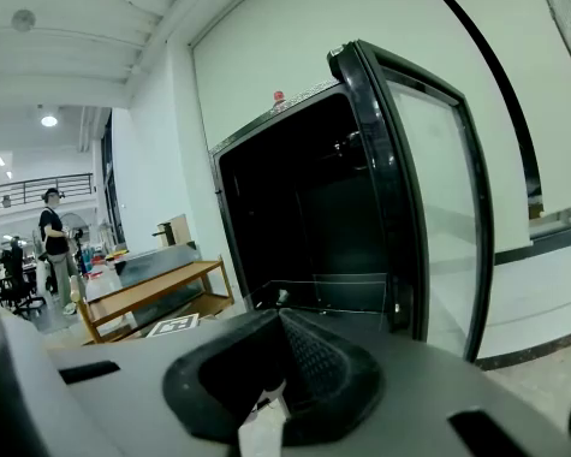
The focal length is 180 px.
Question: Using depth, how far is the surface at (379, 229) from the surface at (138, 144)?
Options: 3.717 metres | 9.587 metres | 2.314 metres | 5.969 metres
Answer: 2.314 metres

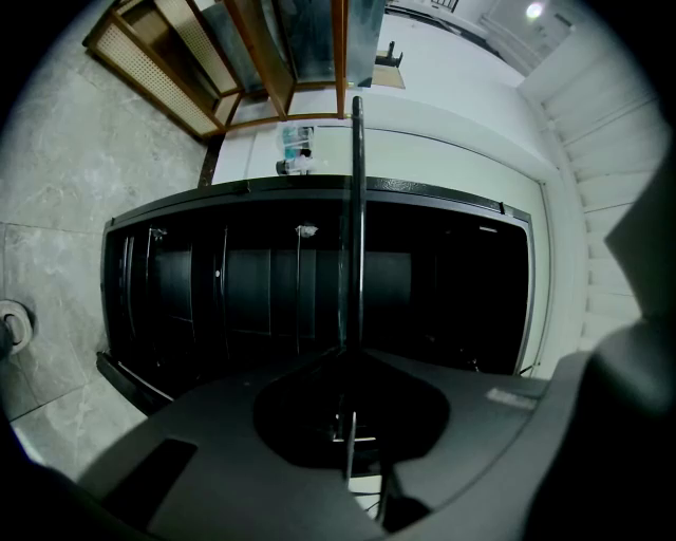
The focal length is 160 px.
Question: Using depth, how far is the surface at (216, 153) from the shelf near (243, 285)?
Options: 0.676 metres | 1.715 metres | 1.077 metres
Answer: 0.676 metres

